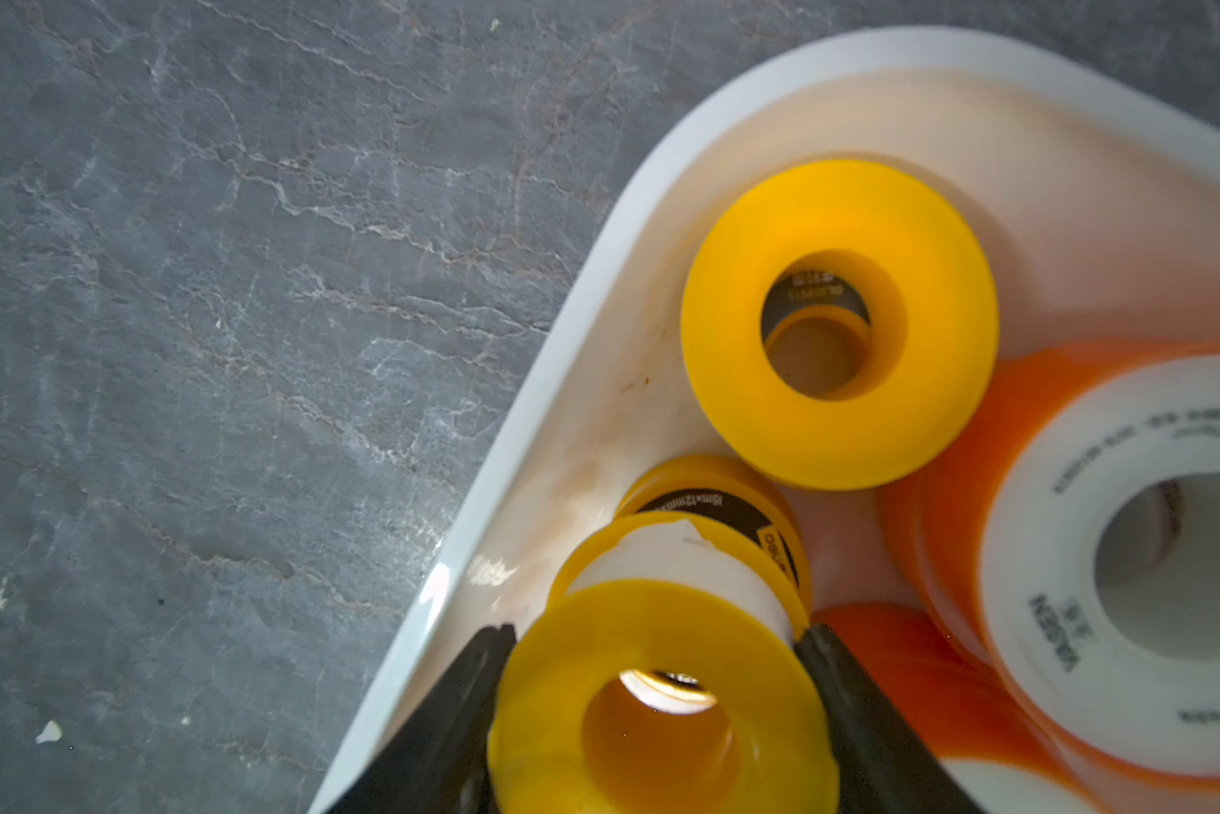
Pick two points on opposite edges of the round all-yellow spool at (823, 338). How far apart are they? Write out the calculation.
Physical size ≈ 5.7 cm
Endpoints: (718, 430), (962, 218)
Size in pixels = √((962 − 718)² + (430 − 218)²) = 323 px
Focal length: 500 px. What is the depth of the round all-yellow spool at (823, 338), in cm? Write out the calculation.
Depth = focal length × physical size / size in pixels = 500 × 5.7 / 323 = 8.8 cm
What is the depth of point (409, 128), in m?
0.15
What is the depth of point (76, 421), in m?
0.17
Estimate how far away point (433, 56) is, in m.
0.15
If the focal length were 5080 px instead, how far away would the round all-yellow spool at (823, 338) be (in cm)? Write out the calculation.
Depth = focal length × physical size / size in pixels = 5080 × 5.7 / 323 = 89.6 cm
